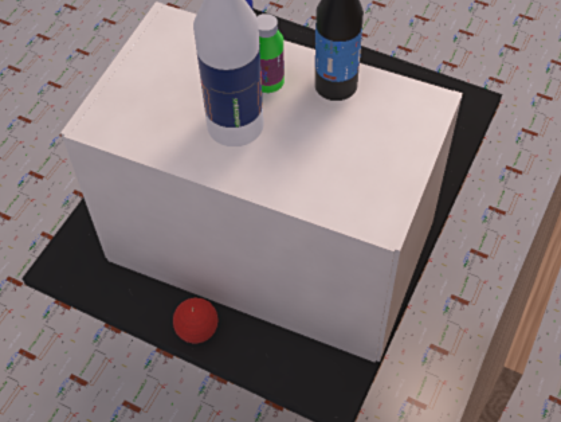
Input: Can you tell if the surface at (306,293) is closer to the camera than the bottle at (228,53)? Return a boolean.
Output: false
Input: Can you tell if the surface at (287,170) is closer to the camera than the surface at (210,305)? Return a boolean.
Output: true
Input: How far from the surface at (210,305) is the bottle at (228,53), in centimeters?
Output: The bottle at (228,53) and the surface at (210,305) sit about 47.2 cm from each other.
Input: I want to know how far the surface at (208,88) is from the camera. Give it in centimeters.
Output: The camera is separated from the surface at (208,88) by 105.3 cm.
Input: For this image, determine the depth of the surface at (275,163). Give it in centimeters.
Output: From the lens, the surface at (275,163) is about 112.1 cm away.
